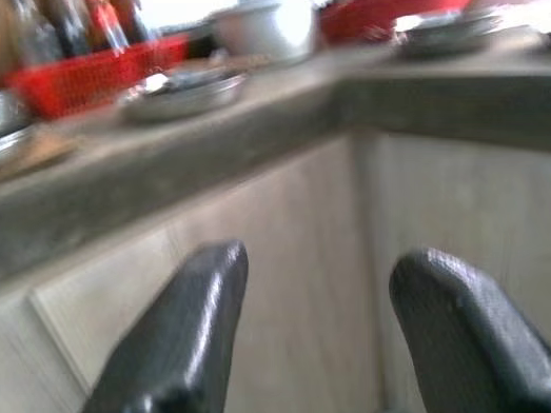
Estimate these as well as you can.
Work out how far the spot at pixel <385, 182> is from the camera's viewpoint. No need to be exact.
The spot at pixel <385, 182> sits about 0.68 meters away.

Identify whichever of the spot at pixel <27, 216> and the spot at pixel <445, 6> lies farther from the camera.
The spot at pixel <445, 6>.

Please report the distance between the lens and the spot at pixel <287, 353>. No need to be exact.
Roughly 0.68 meters from the viewpoint.

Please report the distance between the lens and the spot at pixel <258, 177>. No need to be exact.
That's 0.56 meters.

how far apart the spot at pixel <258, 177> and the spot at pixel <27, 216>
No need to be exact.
~0.26 meters

